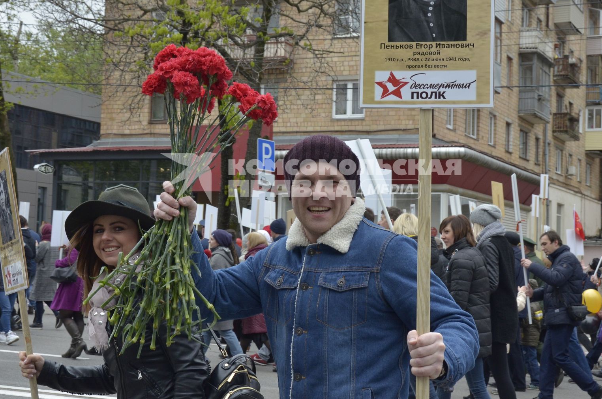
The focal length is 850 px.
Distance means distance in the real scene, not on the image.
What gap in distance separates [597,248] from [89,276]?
146 feet

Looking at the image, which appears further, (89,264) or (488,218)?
(488,218)

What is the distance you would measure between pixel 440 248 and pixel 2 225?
7118 mm

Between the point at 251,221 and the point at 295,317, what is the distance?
13.8 m

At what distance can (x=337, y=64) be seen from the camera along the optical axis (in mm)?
28978

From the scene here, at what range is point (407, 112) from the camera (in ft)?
92.0

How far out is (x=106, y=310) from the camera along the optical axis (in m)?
3.19

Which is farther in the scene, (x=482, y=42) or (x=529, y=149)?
(x=529, y=149)

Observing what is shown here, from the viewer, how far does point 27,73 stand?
50.0 metres

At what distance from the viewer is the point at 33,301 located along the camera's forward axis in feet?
53.1

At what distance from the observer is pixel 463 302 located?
23.7 ft

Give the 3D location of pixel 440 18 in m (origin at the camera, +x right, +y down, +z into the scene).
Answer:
(0.49, -0.64, 2.96)

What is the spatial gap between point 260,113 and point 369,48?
0.54 meters

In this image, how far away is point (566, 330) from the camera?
30.5 ft

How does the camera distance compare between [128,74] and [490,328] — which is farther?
[128,74]

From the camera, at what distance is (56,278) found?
37.2 feet

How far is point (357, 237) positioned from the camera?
2.94m

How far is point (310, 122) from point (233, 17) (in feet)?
35.3

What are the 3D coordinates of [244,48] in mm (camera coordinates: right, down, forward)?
(-1418, -3752, 21056)

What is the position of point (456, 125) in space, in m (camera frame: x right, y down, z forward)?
(5.55, -2.62, 30.12)

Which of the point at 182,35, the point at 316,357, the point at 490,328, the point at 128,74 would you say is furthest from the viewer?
the point at 128,74

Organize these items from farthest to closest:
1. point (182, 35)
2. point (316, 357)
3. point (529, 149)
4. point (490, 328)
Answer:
point (529, 149) > point (182, 35) > point (490, 328) > point (316, 357)

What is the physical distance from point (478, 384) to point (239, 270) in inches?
173
